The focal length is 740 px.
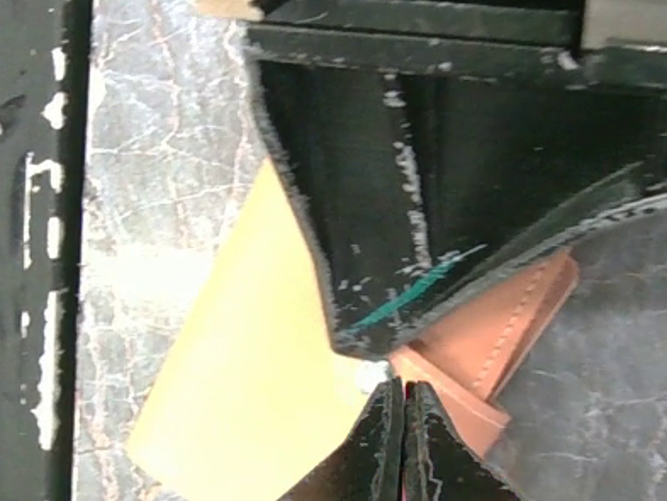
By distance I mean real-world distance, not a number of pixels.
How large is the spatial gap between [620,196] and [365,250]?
0.167 ft

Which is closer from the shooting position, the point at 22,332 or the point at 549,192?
the point at 549,192

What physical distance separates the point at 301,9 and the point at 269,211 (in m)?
0.089

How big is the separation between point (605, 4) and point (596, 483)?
0.456 feet

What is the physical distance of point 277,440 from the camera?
186 millimetres

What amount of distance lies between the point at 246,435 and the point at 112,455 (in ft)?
0.162

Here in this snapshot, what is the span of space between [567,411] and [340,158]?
0.096 meters

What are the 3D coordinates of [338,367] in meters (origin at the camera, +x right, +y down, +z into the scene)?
(0.002, 0.029, 0.181)

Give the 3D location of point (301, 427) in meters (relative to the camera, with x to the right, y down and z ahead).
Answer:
(-0.008, 0.045, 0.184)

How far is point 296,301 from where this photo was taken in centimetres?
18.4

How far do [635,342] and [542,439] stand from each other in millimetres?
35

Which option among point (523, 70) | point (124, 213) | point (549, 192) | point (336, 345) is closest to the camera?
point (523, 70)

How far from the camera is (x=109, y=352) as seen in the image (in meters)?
0.211

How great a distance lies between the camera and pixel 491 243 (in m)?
0.132

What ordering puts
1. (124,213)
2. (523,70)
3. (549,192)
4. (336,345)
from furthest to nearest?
(124,213), (336,345), (549,192), (523,70)

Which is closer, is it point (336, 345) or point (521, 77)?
point (521, 77)

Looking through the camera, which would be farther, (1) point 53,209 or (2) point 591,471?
(1) point 53,209

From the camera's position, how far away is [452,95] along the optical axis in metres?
0.117

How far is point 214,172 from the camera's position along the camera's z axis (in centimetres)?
19.9

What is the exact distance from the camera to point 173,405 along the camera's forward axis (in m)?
0.195

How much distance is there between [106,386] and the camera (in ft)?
0.696

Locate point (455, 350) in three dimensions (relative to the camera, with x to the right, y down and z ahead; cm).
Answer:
(2.8, 2.3, 16.6)

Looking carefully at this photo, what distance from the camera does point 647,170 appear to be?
107mm
